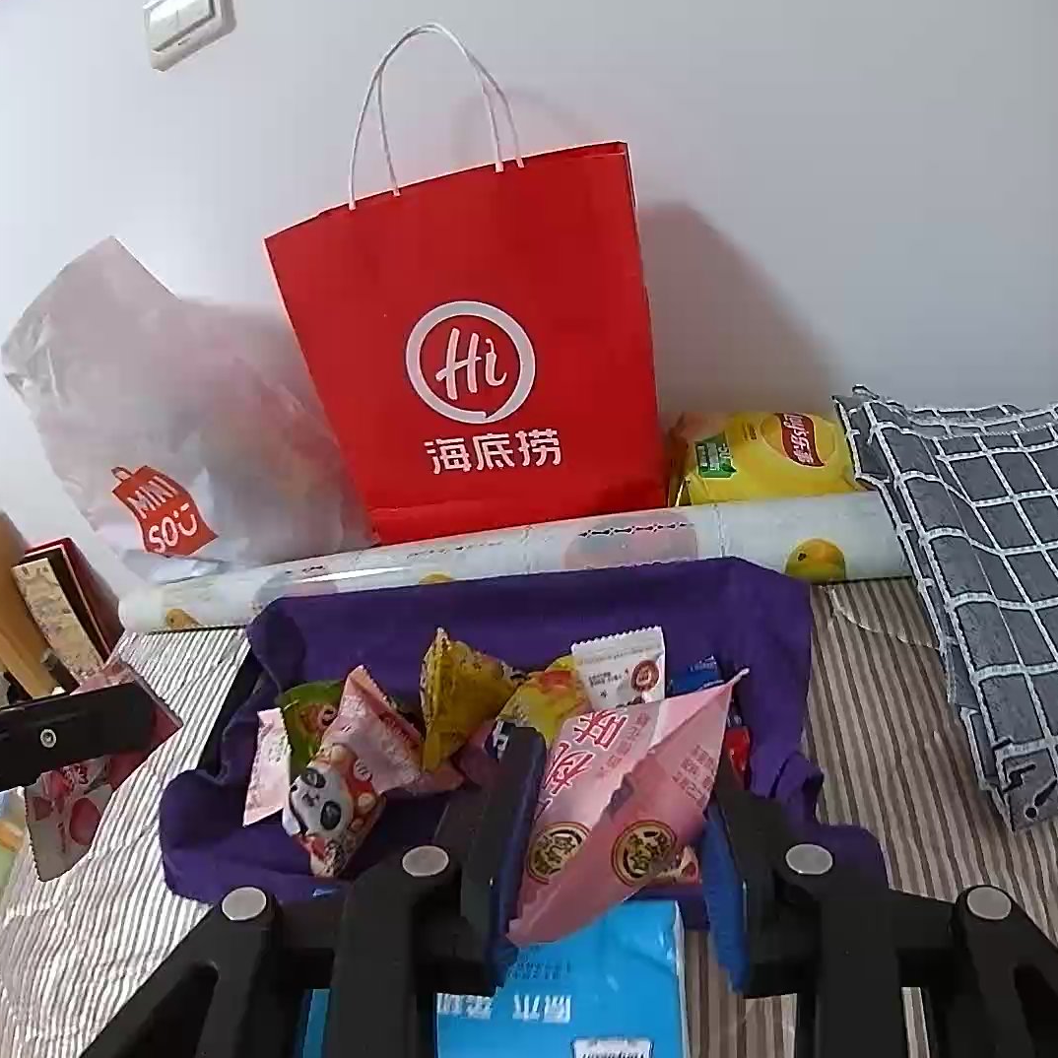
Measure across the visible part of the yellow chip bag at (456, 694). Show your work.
Real size: about 6.5 cm
Endpoints: (421, 761), (480, 652)
Apparent size = sqrt((480 - 421)^2 + (761 - 652)^2) = 124 px
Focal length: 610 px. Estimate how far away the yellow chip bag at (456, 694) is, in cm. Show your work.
Distance from the camera = focal length * real size / apparent size = 610 * 6.5 / 124 = 32.0 cm
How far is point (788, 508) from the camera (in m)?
0.383
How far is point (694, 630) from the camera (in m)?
0.365
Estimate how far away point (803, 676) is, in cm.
32.5
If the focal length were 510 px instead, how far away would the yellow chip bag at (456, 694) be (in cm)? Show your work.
Distance from the camera = focal length * real size / apparent size = 510 * 6.5 / 124 = 26.7 cm
